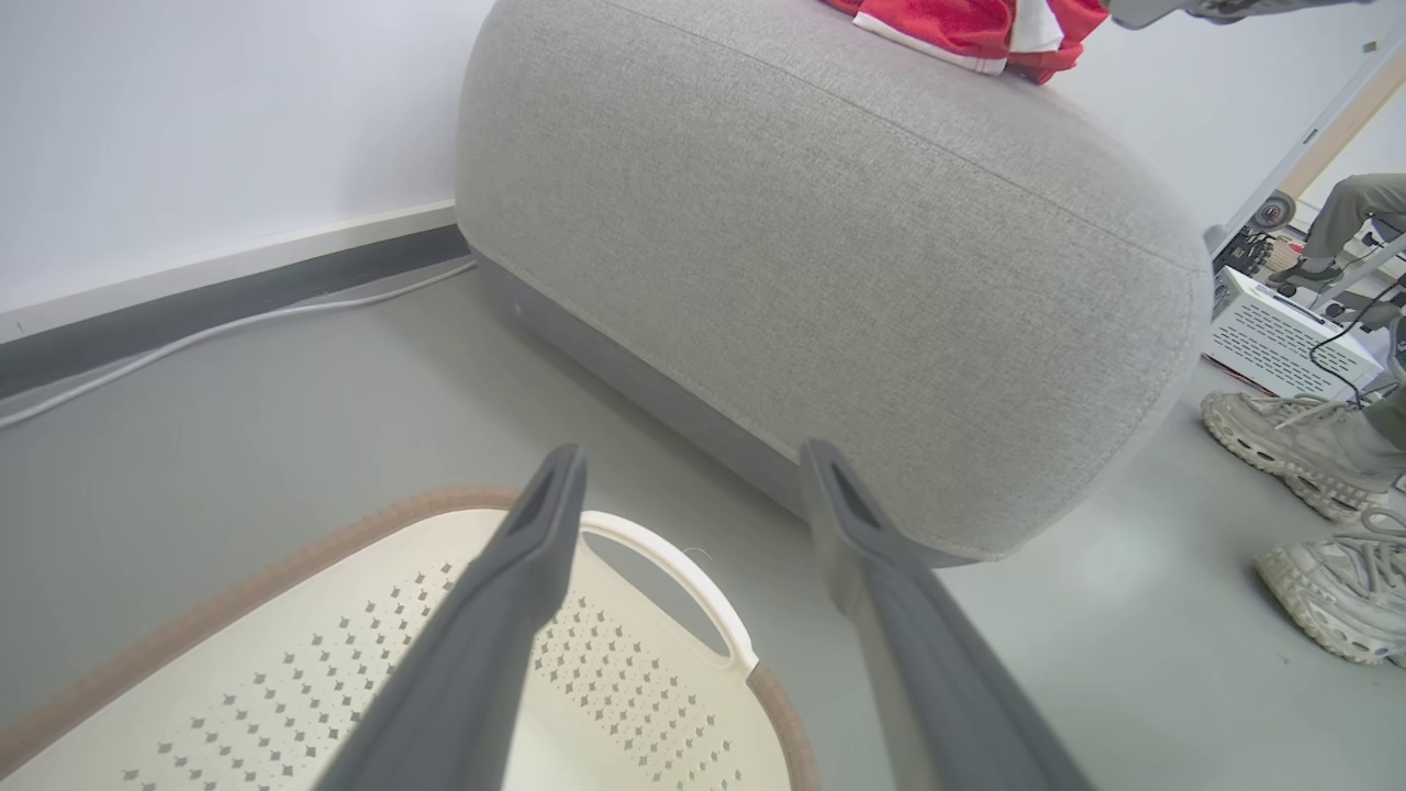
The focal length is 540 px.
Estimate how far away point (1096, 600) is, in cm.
55.0
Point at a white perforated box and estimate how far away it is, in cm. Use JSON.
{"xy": [1284, 340], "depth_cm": 104.9}
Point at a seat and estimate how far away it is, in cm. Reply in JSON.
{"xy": [835, 220], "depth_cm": 30.9}
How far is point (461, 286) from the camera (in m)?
0.63
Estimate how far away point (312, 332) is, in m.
0.50
